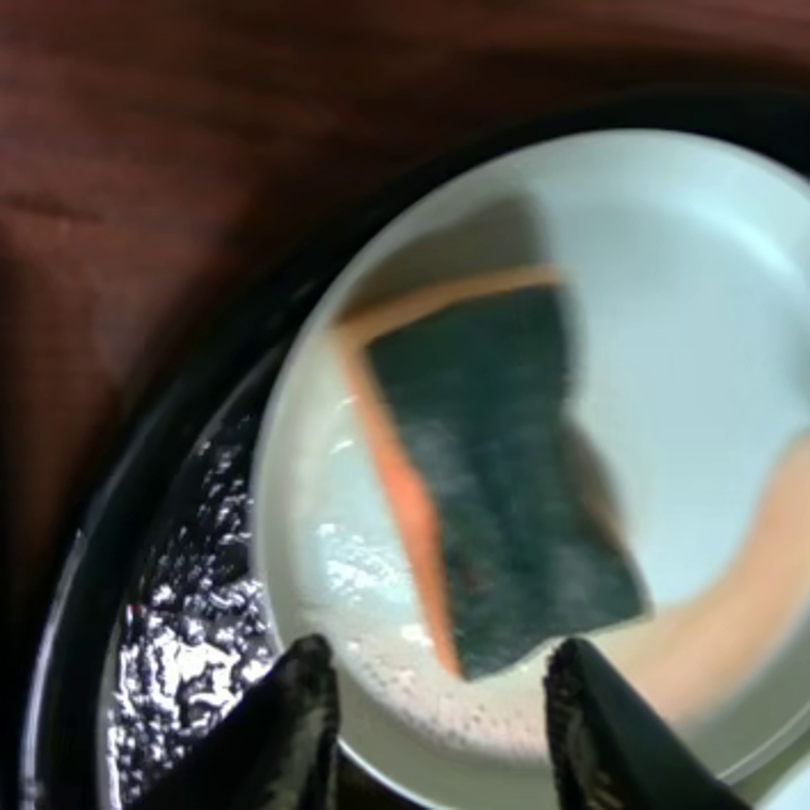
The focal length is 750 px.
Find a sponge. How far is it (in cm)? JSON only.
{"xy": [454, 353], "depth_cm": 17.0}
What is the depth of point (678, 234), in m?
0.194
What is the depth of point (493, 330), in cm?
17.2
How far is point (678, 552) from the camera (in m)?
0.214
